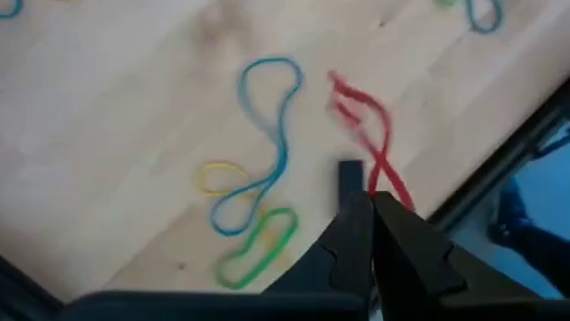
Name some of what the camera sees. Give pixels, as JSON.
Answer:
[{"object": "red band", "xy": [363, 130]}]

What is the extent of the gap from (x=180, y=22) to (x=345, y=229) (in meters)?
0.228

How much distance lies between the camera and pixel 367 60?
29.1 centimetres

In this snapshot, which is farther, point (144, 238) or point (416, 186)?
point (416, 186)

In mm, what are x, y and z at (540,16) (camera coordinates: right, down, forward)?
(212, -119, 308)

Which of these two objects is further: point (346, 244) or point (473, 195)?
point (473, 195)

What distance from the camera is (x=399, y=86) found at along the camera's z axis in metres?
0.299

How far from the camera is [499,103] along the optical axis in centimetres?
31.6

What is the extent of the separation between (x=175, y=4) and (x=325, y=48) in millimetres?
105

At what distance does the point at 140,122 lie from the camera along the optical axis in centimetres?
27.5

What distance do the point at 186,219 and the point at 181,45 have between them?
0.120 m

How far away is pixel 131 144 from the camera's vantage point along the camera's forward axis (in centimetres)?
27.7

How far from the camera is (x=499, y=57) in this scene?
308 millimetres

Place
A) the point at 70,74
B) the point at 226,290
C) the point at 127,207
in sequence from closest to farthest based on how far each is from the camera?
the point at 70,74 < the point at 127,207 < the point at 226,290

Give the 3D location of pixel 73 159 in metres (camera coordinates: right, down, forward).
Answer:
(-0.136, -0.001, 0.273)

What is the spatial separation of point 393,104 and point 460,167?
82mm

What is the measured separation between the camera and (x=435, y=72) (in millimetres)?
301

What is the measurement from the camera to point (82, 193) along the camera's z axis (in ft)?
0.911
